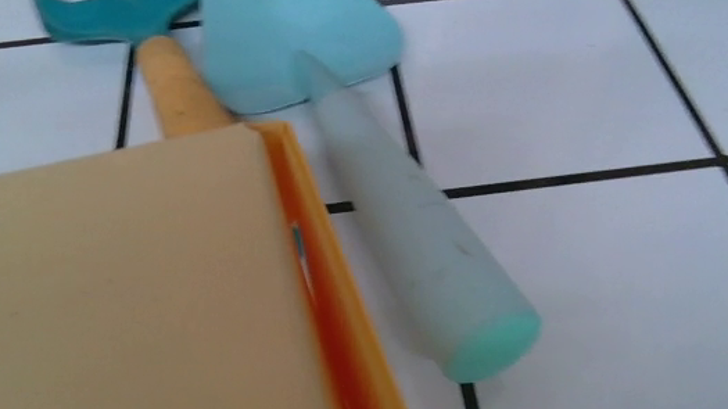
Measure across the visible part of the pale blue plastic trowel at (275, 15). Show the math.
Actual size ≈ 6.9 cm
Edge pixels: (203, 19), (387, 11)
Apparent size = √((387 - 203)² + (19 - 11)²) = 184 px
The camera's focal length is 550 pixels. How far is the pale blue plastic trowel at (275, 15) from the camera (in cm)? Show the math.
Depth = focal length · actual size / apparent size = 550 · 6.9 / 184 = 20.6 cm
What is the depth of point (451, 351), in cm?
12.0
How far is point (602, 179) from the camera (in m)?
0.18
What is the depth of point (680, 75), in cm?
19.9
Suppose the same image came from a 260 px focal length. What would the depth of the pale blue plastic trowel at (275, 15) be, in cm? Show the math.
Depth = focal length · actual size / apparent size = 260 · 6.9 / 184 = 9.8 cm
